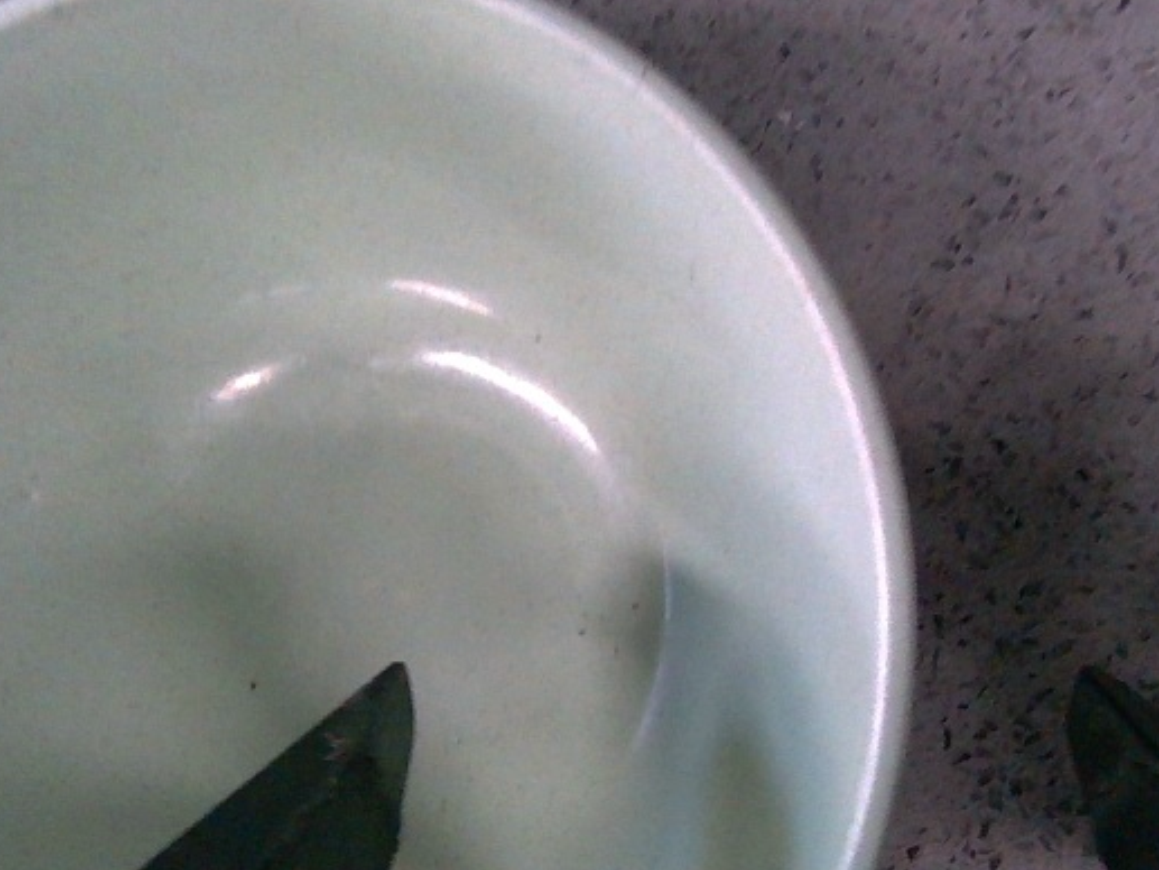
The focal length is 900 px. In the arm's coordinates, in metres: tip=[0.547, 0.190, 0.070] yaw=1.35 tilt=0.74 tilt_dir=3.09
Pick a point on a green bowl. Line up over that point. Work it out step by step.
Green bowl: pixel (384, 503)
Where the gripper would land: (724, 687)
Error right in the image ≈ -0.054 m
Error up in the image ≈ 0.027 m
Image right, in the arm's axes = (cos(yaw), sin(yaw)) = (cos(1.35), sin(1.35)) = (0.219, 0.976)
Image up, in the arm's axes = (-sin(yaw), cos(yaw)) = (-0.976, 0.219)
Move = error right × image right + error up × image up = -0.054 × (0.219, 0.976) + 0.027 × (-0.976, 0.219) = (-0.038, -0.047) m
Goal = tip + move = (0.547, 0.190) + (-0.038, -0.047) = (0.509, 0.143) m
Length of the move = √((-0.038)² + (-0.047)²) = 0.060 m
Already lined up (within 0.02 m)? 0.060 ≥ 0.02, so no
